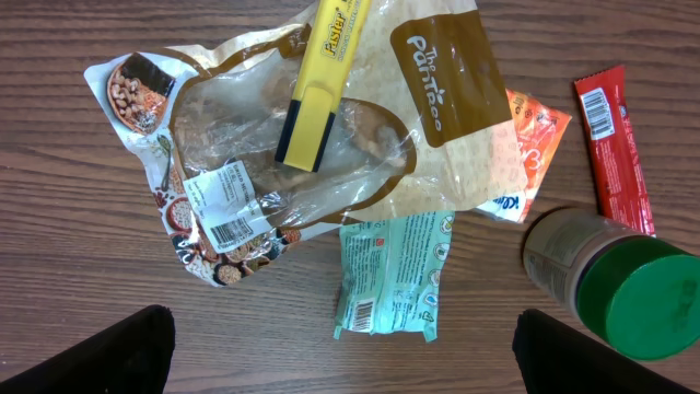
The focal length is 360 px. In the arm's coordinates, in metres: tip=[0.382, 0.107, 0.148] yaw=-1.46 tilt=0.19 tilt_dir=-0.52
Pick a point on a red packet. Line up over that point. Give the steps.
Red packet: pixel (623, 197)
Going straight down, the gripper lands at: (324, 199)
Offset right in the image ≈ 0.211 m
Offset up in the image ≈ -0.007 m
Image right, in the arm's axes = (cos(yaw), sin(yaw)) = (cos(-1.46), sin(-1.46)) = (0.111, -0.994)
Image up, in the arm's axes = (-sin(yaw), cos(yaw)) = (0.994, 0.111)
Move = offset right × image right + offset up × image up = 0.211 × (0.111, -0.994) + (-0.007) × (0.994, 0.111) = (0.016, -0.211) m
Goal = tip + move = (0.382, 0.107) + (0.016, -0.211) = (0.398, -0.104) m
Distance to move = √(0.016² + (-0.211)²) = 0.212 m
Lined up before moving (within 0.02 m)? 0.212 ≥ 0.02, so no
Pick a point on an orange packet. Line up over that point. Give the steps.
Orange packet: pixel (540, 120)
Going straight down, the gripper lands at: (324, 199)
Offset right in the image ≈ 0.133 m
Offset up in the image ≈ 0.047 m
Image right, in the arm's axes = (cos(yaw), sin(yaw)) = (cos(-1.46), sin(-1.46)) = (0.111, -0.994)
Image up, in the arm's axes = (-sin(yaw), cos(yaw)) = (0.994, 0.111)
Move = offset right × image right + offset up × image up = 0.133 × (0.111, -0.994) + 0.047 × (0.994, 0.111) = (0.061, -0.127) m
Goal = tip + move = (0.382, 0.107) + (0.061, -0.127) = (0.443, -0.020) m
Distance to move = √(0.061² + (-0.127)²) = 0.141 m
Lined up before moving (within 0.02 m)? 0.141 ≥ 0.02, so no
